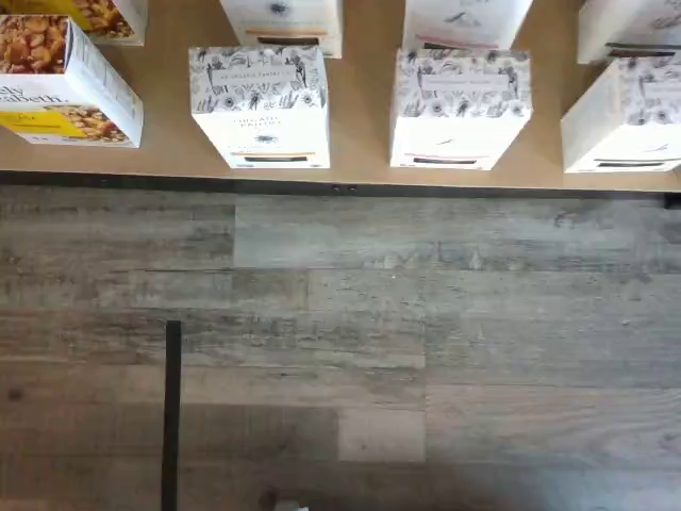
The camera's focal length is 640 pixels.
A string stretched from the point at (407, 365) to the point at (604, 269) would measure 28 cm.
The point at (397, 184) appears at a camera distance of 77 cm.
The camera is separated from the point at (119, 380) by 81 cm.
